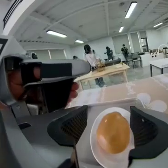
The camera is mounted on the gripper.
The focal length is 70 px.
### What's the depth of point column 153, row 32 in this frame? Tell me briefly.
Estimated at 2.77 m.

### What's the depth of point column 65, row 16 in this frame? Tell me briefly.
Estimated at 1.84 m.

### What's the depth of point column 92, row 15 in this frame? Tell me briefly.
Estimated at 1.98 m.

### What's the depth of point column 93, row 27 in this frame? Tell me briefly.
Estimated at 3.04 m.

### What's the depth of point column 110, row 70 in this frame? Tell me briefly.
Estimated at 1.56 m.

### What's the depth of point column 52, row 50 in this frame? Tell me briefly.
Estimated at 4.53 m.

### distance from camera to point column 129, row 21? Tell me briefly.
Approximately 2.45 m.

